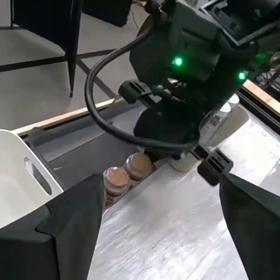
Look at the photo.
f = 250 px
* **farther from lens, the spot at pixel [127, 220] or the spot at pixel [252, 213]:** the spot at pixel [127, 220]
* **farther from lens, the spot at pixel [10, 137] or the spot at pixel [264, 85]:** the spot at pixel [264, 85]
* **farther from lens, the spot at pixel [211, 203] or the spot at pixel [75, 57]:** the spot at pixel [75, 57]
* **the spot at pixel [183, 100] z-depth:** 29 cm
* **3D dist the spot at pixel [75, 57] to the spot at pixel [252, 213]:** 179 cm
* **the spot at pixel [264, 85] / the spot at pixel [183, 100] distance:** 254 cm
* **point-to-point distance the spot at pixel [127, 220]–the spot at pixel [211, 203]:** 16 cm
